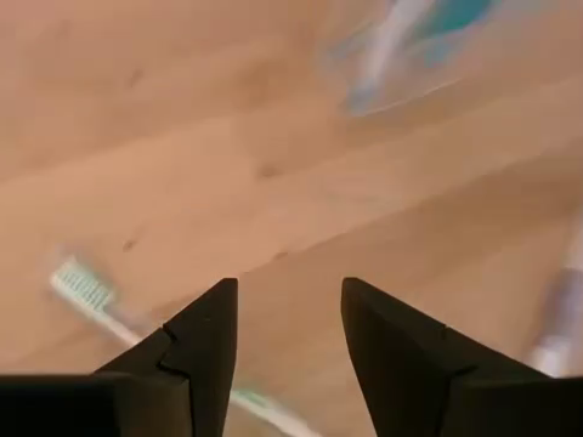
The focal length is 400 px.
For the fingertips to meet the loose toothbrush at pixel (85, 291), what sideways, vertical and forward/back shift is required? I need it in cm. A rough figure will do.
Left by 10cm, down by 5cm, forward by 8cm.
